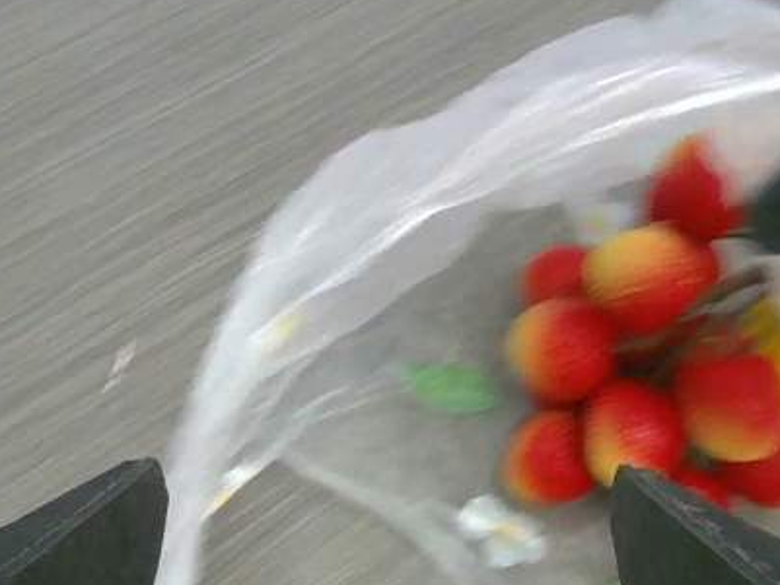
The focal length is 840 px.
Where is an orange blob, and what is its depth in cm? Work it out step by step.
Pixel: (557, 346)
Opposite edges: (521, 379), (604, 317)
Size in pixels = √((604 − 521)² + (379 − 317)²) = 104 px
Real size ≈ 3.8 cm
Distance from the camera = focal length × real size ÷ size in pixels = 840 × 3.8 ÷ 104 = 30.7 cm
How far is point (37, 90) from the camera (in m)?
0.445
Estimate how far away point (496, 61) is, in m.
0.455
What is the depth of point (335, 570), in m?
0.340
